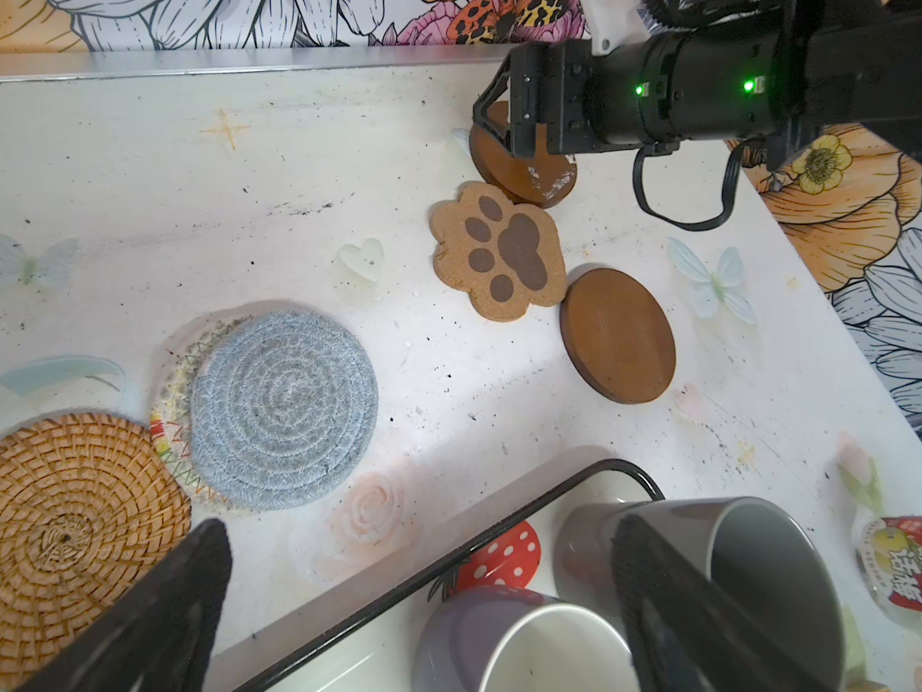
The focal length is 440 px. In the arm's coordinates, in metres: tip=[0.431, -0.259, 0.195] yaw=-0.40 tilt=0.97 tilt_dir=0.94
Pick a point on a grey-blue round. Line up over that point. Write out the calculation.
Grey-blue round: at (282, 392)
Spot straight below the gripper: (319, 538)
Gap right in the image ≈ -0.031 m
Gap up in the image ≈ 0.071 m
Image right, in the arm's axes = (cos(yaw), sin(yaw)) = (cos(-0.40), sin(-0.40)) = (0.921, -0.389)
Image up, in the arm's axes = (-sin(yaw), cos(yaw)) = (0.389, 0.921)
Move = gap right × image right + gap up × image up = -0.031 × (0.921, -0.389) + 0.071 × (0.389, 0.921) = (-0.001, 0.077) m
Goal = tip + move = (0.431, -0.259) + (-0.001, 0.077) = (0.430, -0.182) m
Length of the move = √((-0.001)² + 0.077²) = 0.077 m
Lined up already (within 0.02 m)? 0.077 ≥ 0.02, so no
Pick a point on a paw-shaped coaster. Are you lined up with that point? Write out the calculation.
Paw-shaped coaster: at (498, 254)
Spot straight below the gripper: (319, 538)
Gap right in the image ≈ 0.123 m
Gap up in the image ≈ 0.192 m
Image right, in the arm's axes = (cos(yaw), sin(yaw)) = (cos(-0.40), sin(-0.40)) = (0.921, -0.389)
Image up, in the arm's axes = (-sin(yaw), cos(yaw)) = (0.389, 0.921)
Move = gap right × image right + gap up × image up = 0.123 × (0.921, -0.389) + 0.192 × (0.389, 0.921) = (0.188, 0.129) m
Goal = tip + move = (0.431, -0.259) + (0.188, 0.129) = (0.619, -0.130) m
Length of the move = √(0.188² + 0.129²) = 0.228 m
Lined up (within 0.02 m)? 0.228 ≥ 0.02, so no
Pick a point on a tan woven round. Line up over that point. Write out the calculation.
Tan woven round: at (58, 516)
Spot straight below the gripper: (319, 538)
Gap right in the image ≈ -0.127 m
Gap up in the image ≈ 0.009 m
Image right, in the arm's axes = (cos(yaw), sin(yaw)) = (cos(-0.40), sin(-0.40)) = (0.921, -0.389)
Image up, in the arm's axes = (-sin(yaw), cos(yaw)) = (0.389, 0.921)
Move = gap right × image right + gap up × image up = -0.127 × (0.921, -0.389) + 0.009 × (0.389, 0.921) = (-0.113, 0.058) m
Goal = tip + move = (0.431, -0.259) + (-0.113, 0.058) = (0.318, -0.201) m
Length of the move = √((-0.113)² + 0.058²) = 0.127 m
Lined up already (within 0.02 m)? 0.127 ≥ 0.02, so no
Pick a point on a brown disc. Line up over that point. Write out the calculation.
Brown disc: at (615, 324)
Spot straight below the gripper: (319, 538)
Gap right in the image ≈ 0.228 m
Gap up in the image ≈ 0.146 m
Image right, in the arm's axes = (cos(yaw), sin(yaw)) = (cos(-0.40), sin(-0.40)) = (0.921, -0.389)
Image up, in the arm's axes = (-sin(yaw), cos(yaw)) = (0.389, 0.921)
Move = gap right × image right + gap up × image up = 0.228 × (0.921, -0.389) + 0.146 × (0.389, 0.921) = (0.267, 0.046) m
Goal = tip + move = (0.431, -0.259) + (0.267, 0.046) = (0.698, -0.213) m
Length of the move = √(0.267² + 0.046²) = 0.271 m
Lined up already (within 0.02 m)? 0.271 ≥ 0.02, so no
